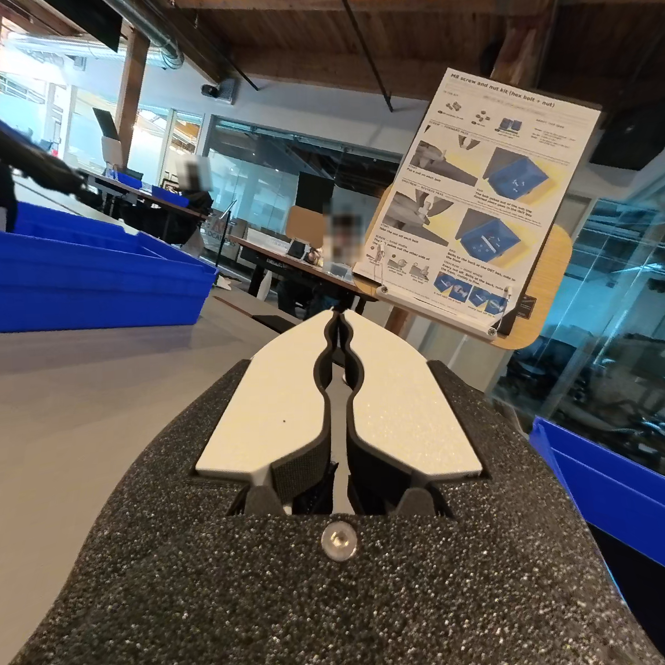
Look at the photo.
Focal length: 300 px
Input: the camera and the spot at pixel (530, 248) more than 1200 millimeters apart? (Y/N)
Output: N
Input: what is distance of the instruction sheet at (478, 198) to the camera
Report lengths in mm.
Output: 530 millimeters
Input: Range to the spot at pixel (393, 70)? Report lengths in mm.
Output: 3839 millimeters
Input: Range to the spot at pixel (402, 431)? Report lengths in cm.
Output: 7.1 centimeters
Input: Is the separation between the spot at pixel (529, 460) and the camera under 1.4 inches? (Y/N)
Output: N
